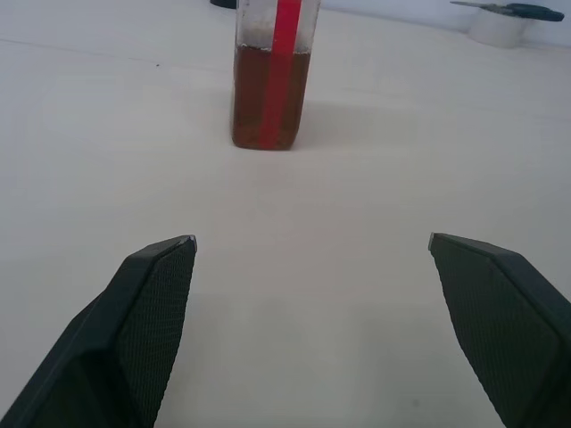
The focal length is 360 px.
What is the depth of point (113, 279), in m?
0.070
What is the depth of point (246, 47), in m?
0.192
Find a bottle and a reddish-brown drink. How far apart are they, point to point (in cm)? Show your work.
Bottle: pixel (272, 72), depth ≈ 19.9 cm
Reddish-brown drink: pixel (254, 102), depth ≈ 20.8 cm
Offset across the image ≈ 1.8 cm
Depth offset = 20.8 - 19.9 = 0.9 cm
Straight-line distance = √(offset across the image² + depth offset²) = √(1.8² + 0.9²) = 2.0 cm
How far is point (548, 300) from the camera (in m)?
0.064
